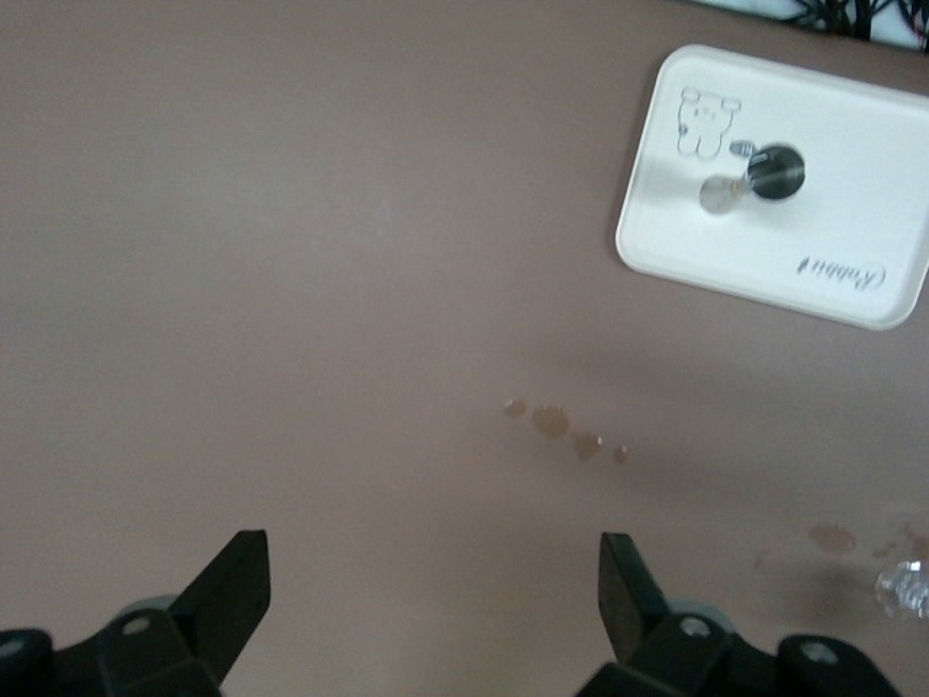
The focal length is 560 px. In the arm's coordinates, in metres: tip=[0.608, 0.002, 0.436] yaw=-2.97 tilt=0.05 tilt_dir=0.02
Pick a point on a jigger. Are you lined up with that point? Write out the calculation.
Jigger: at (775, 174)
Where the gripper would land: (481, 380)
Gap right in the image ≈ 0.245 m
Gap up in the image ≈ 0.180 m
Image right, in the arm's axes = (cos(yaw), sin(yaw)) = (cos(-2.97), sin(-2.97)) = (-0.985, -0.171)
Image up, in the arm's axes = (-sin(yaw), cos(yaw)) = (0.171, -0.985)
Move = gap right × image right + gap up × image up = 0.245 × (-0.985, -0.171) + 0.180 × (0.171, -0.985) = (-0.211, -0.219) m
Target = tip + move = (0.608, 0.002) + (-0.211, -0.219) = (0.397, -0.217) m
Length of the move = √((-0.211)² + (-0.219)²) = 0.304 m
Lined up (within 0.02 m)? 0.304 ≥ 0.02, so no
